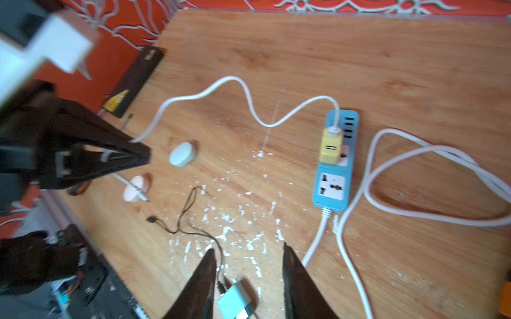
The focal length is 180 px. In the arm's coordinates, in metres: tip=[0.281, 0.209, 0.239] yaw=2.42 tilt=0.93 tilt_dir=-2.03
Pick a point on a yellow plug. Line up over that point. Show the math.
Yellow plug: pixel (330, 143)
Where the gripper would land: (295, 246)
Offset right in the picture ≈ 0.072 m
Offset up in the picture ≈ 0.135 m
Picture right, in the arm's axes = (cos(yaw), sin(yaw)) = (cos(2.42), sin(2.42)) = (-0.751, 0.661)
Picture up, in the arm's axes = (-sin(yaw), cos(yaw)) = (-0.661, -0.751)
Move = offset right × picture right + offset up × picture up = 0.072 × (-0.751, 0.661) + 0.135 × (-0.661, -0.751) = (-0.143, -0.054) m
New position = tip + move = (0.281, 0.209) + (-0.143, -0.054) = (0.138, 0.155) m
Distance to move = √((-0.143)² + (-0.054)²) = 0.153 m
Lined up before the move (within 0.02 m)? 0.153 ≥ 0.02, so no
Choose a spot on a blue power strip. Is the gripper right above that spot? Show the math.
Blue power strip: pixel (330, 195)
Where the gripper would land: (295, 246)
Offset right in the picture ≈ 0.062 m
Offset up in the picture ≈ 0.068 m
Picture right, in the arm's axes = (cos(yaw), sin(yaw)) = (cos(2.42), sin(2.42)) = (-0.751, 0.661)
Picture up, in the arm's axes = (-sin(yaw), cos(yaw)) = (-0.661, -0.751)
Move = offset right × picture right + offset up × picture up = 0.062 × (-0.751, 0.661) + 0.068 × (-0.661, -0.751) = (-0.092, -0.010) m
New position = tip + move = (0.281, 0.209) + (-0.092, -0.010) = (0.189, 0.199) m
Distance to move = √((-0.092)² + (-0.010)²) = 0.093 m
Lined up (within 0.02 m)? 0.093 ≥ 0.02, so no
